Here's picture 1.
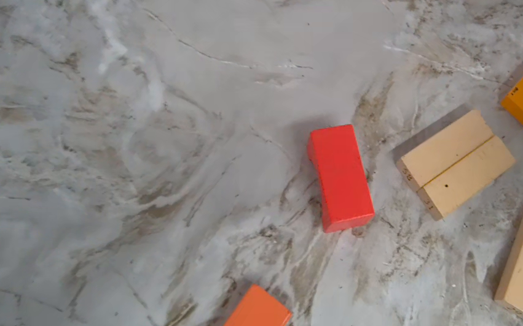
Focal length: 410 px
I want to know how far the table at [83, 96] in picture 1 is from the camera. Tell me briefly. It's about 12.5 in away.
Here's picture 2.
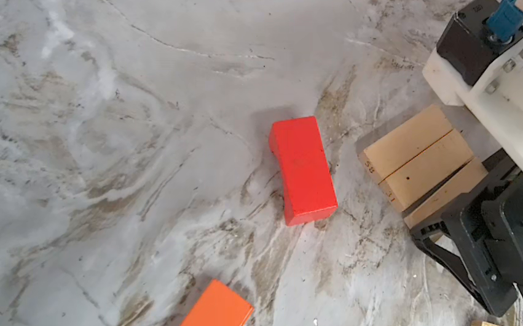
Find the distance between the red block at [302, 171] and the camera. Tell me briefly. The depth is 10.4 in.
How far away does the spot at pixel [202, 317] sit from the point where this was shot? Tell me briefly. I'd estimate 9.8 in.
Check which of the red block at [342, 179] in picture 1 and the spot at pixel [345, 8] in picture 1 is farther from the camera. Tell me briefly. The spot at pixel [345, 8] in picture 1, it's more distant.
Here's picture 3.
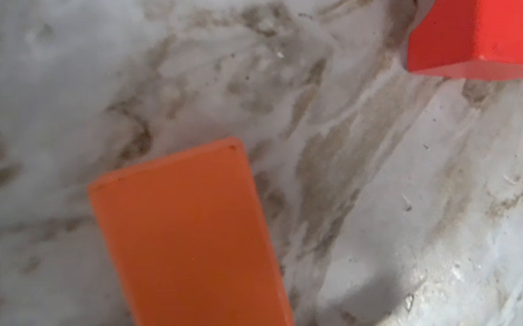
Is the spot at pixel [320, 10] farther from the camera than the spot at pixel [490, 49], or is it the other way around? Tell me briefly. Farther: the spot at pixel [320, 10]
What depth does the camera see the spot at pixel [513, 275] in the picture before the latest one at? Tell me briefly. 7.6 in from the camera.
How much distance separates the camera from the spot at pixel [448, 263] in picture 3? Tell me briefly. 4.5 in.
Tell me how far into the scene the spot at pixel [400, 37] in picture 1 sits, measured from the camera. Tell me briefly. It's 13.0 in away.
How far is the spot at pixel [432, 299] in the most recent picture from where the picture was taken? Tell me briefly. Its depth is about 4.5 in.
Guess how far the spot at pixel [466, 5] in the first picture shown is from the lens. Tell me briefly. Roughly 13.3 in.
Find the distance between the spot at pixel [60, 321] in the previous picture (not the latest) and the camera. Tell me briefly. Looks like 10.3 in.
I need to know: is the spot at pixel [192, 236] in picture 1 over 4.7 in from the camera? yes
